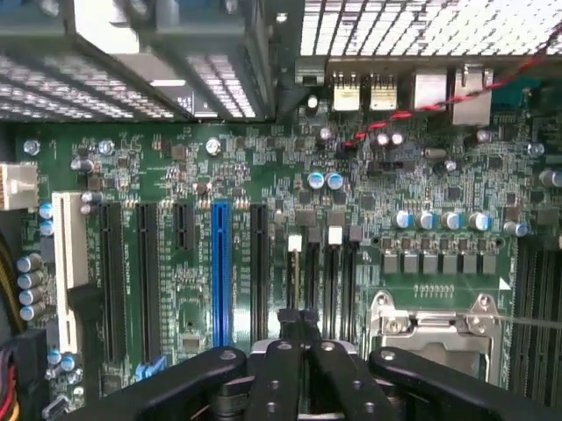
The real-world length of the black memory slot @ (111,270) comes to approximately 9 centimetres.
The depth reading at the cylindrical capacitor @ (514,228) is 18 centimetres.
